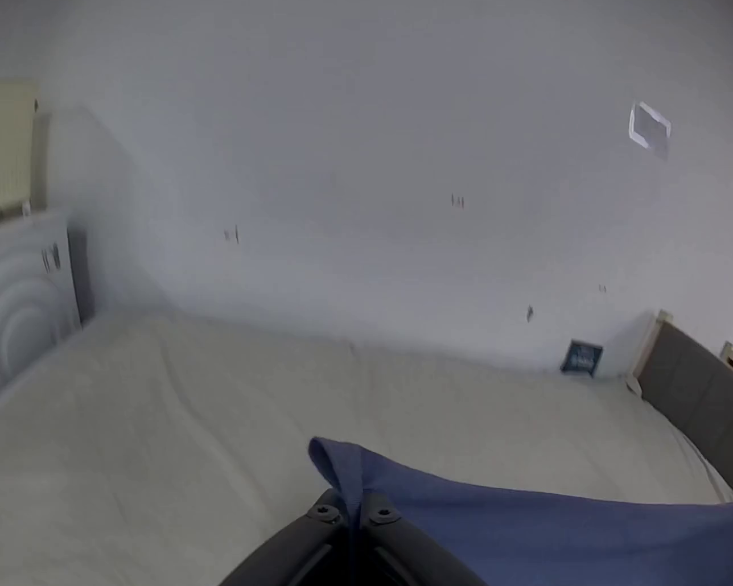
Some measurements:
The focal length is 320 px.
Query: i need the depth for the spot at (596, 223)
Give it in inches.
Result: Roughly 35.5in.
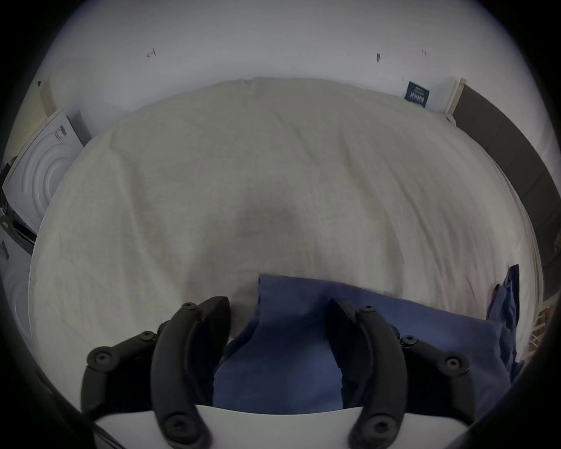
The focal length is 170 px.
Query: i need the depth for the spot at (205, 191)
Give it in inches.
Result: Roughly 6.0in.
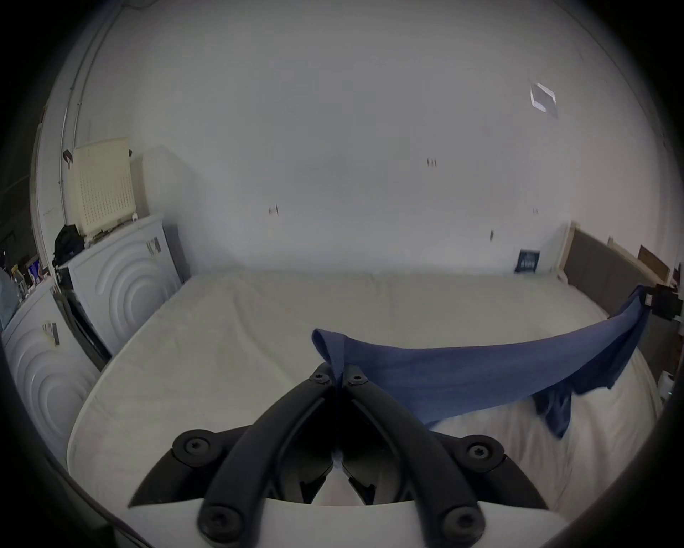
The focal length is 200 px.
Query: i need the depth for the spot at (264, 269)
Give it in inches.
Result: Roughly 37.2in.
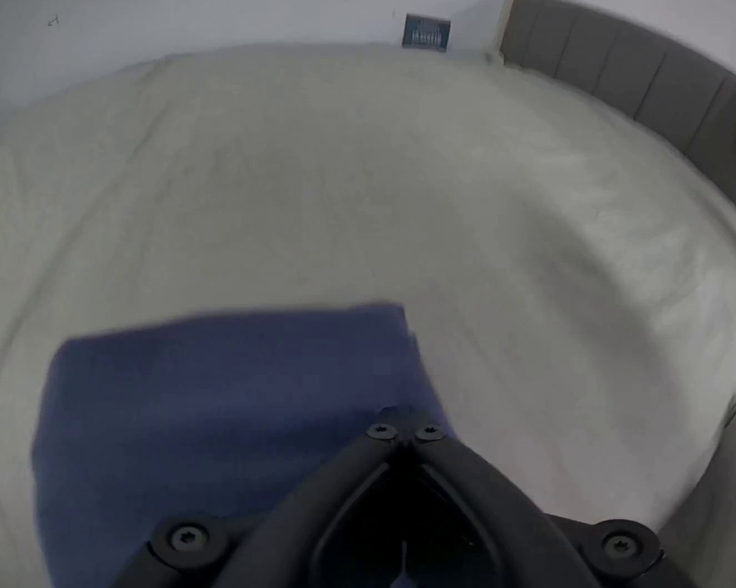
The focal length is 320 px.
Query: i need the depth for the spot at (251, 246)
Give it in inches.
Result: Roughly 8.3in.
